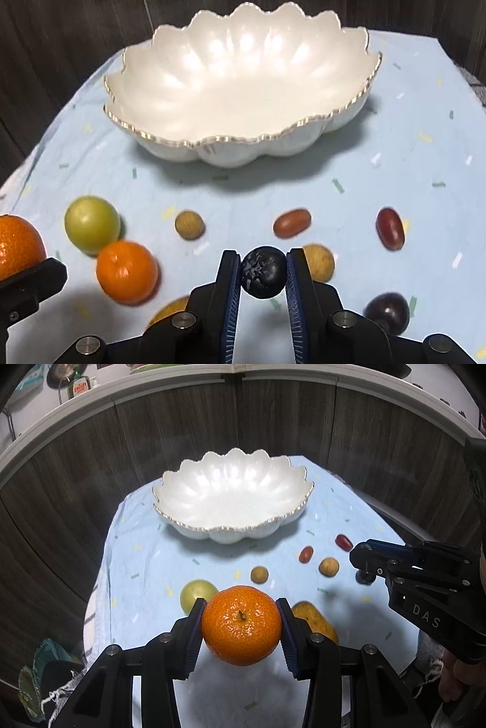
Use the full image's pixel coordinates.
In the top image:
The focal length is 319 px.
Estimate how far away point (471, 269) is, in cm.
19.0
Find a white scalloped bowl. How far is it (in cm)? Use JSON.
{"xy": [241, 78], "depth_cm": 38.1}
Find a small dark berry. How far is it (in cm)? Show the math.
Position in the image: (263, 272)
Edge pixels: (264, 246), (264, 299)
Size in pixels = 299 - 246 = 53 px
True size ≈ 2.0 cm
Distance from the camera = focal length · true size / size in pixels = 319 · 2.0 / 53 = 12.0 cm
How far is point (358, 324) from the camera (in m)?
0.076
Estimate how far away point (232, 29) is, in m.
0.402
